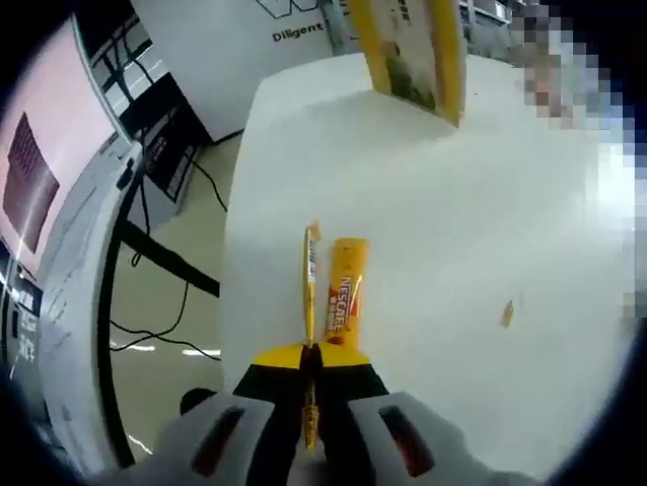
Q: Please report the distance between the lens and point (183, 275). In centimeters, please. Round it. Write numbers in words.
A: thirty-six centimetres
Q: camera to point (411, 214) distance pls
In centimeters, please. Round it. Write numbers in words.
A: eighteen centimetres
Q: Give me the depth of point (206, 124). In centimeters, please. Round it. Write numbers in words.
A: one hundred ninety-five centimetres
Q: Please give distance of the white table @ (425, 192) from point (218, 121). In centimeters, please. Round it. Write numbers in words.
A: two hundred sixty-one centimetres
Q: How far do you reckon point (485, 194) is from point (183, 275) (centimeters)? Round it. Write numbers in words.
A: fifty centimetres
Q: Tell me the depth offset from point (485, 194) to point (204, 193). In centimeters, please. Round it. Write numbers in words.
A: one hundred forty-three centimetres
